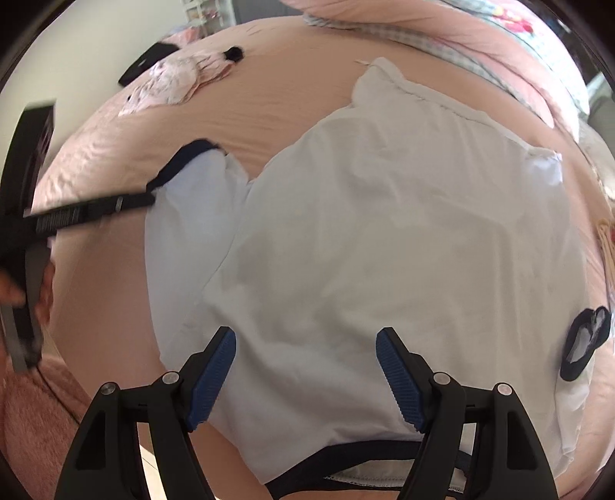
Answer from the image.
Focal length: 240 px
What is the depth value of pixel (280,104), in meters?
Somewhere near 0.24 meters.

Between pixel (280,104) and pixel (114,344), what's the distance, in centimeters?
That's roughly 31 centimeters.

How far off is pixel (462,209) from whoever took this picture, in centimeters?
It's roughly 16 centimeters from the lens.

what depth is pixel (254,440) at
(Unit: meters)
It's roughly 0.11 meters from the lens.

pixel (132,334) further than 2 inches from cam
Yep.

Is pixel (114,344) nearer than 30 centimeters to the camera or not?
Yep.

